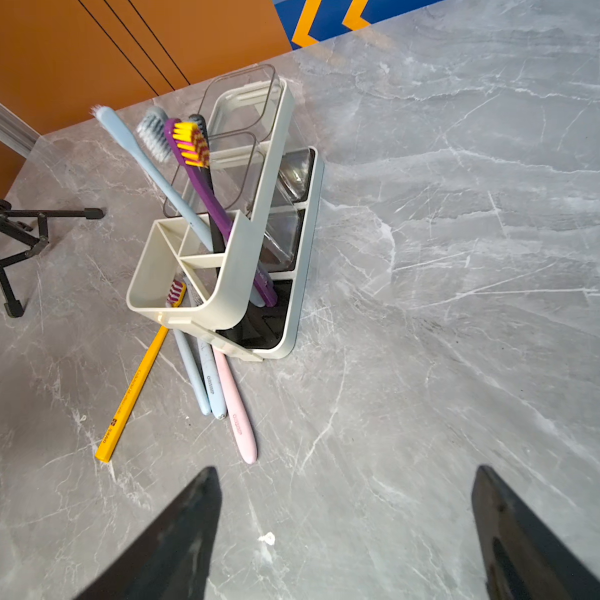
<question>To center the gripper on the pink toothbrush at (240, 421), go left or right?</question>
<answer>The lateral correction needed for the pink toothbrush at (240, 421) is to the left.</answer>
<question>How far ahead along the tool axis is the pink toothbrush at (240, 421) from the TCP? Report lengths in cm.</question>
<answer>To be level with the pink toothbrush at (240, 421), the gripper must still advance 15.1 centimeters.</answer>
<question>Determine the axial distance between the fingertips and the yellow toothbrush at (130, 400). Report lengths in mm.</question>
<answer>Measured along the approach axis, the fingertips are short of the yellow toothbrush at (130, 400) by 196 millimeters.</answer>
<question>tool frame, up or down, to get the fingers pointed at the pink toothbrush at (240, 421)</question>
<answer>To aim directly at the pink toothbrush at (240, 421), the end effector must shift, in its own frame, down.</answer>
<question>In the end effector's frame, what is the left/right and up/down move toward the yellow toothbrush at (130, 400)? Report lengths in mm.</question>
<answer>The alignment correction needed for the yellow toothbrush at (130, 400) in the tool frame is 221 millimeters left and 156 millimeters down.</answer>
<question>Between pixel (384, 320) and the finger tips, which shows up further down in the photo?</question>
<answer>In the photo, the finger tips appear further down.</answer>
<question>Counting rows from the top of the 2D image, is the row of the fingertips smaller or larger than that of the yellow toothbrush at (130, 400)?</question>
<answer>The row number is larger for the fingertips.</answer>
